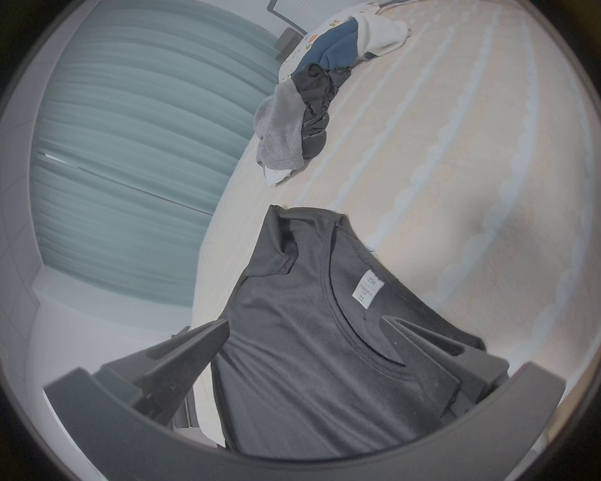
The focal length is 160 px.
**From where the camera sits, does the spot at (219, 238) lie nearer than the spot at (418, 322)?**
Nope

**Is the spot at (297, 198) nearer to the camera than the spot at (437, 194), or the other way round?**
The spot at (437, 194)

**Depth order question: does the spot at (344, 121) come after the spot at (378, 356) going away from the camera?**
Yep

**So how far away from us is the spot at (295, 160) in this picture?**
27.0 cm

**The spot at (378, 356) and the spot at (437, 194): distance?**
14.9 cm

